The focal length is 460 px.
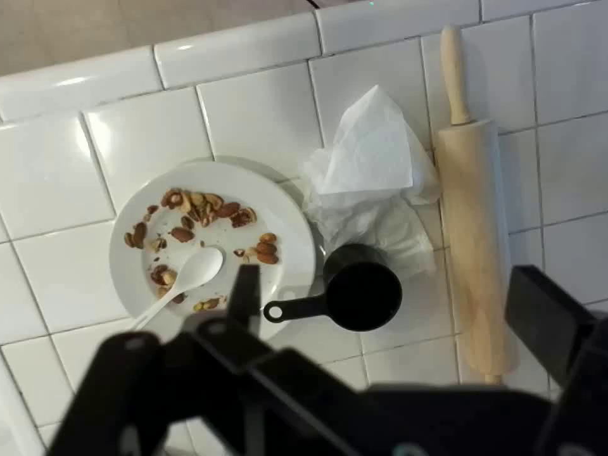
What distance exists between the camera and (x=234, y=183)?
17.96 inches

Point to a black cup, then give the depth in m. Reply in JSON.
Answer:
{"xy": [364, 295], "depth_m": 0.453}

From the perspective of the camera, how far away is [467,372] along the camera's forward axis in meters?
0.567

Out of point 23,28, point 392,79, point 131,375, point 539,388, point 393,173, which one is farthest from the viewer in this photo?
point 23,28

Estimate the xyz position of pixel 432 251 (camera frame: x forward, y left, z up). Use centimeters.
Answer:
(51.1, -14.1, -2.6)

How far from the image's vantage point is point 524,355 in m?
0.570

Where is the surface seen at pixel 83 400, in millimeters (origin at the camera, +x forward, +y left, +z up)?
(90, 43, -33)

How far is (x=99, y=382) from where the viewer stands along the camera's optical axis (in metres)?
0.095

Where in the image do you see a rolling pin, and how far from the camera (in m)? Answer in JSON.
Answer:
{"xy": [472, 240], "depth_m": 0.465}

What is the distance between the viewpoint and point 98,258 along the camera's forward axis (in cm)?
48.6

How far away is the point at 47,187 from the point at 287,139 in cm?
24.4

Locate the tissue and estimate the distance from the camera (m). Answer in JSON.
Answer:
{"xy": [371, 152], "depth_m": 0.421}

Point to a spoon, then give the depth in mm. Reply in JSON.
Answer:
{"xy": [201, 268], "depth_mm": 483}

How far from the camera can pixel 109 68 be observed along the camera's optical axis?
1.421 ft

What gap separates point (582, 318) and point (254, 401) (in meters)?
0.092

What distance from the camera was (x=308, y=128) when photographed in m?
0.467

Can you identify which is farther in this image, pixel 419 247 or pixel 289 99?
pixel 419 247

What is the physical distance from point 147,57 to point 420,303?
38.6 centimetres

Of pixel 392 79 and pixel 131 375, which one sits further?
pixel 392 79

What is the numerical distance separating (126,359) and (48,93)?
0.419 m

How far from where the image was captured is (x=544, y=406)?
9.1 centimetres
